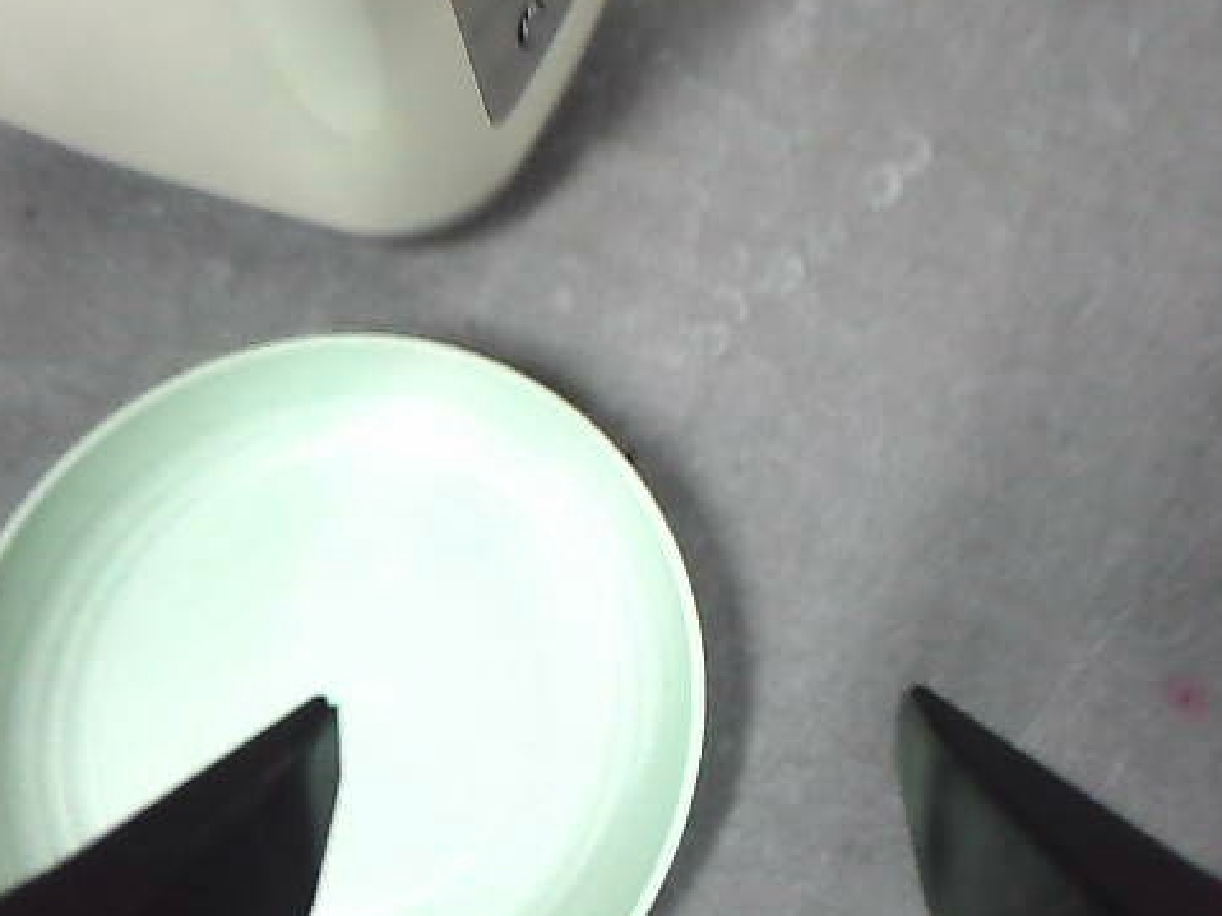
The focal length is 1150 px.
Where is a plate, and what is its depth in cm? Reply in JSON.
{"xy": [373, 521], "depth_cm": 33.4}
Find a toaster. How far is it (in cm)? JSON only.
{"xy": [322, 34], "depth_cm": 26.2}
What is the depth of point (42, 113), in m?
0.349
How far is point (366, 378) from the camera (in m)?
0.334
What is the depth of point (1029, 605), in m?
0.312
